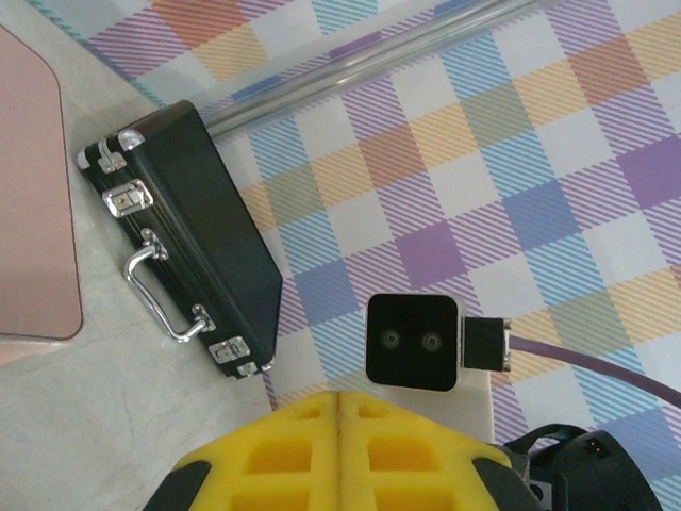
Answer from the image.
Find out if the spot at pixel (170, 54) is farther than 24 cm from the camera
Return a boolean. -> True
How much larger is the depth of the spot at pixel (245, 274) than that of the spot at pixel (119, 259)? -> That's about 11.3 cm.
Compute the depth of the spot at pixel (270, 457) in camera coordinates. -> Close to 7.2 cm.
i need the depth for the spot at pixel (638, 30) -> Around 63.9 cm.
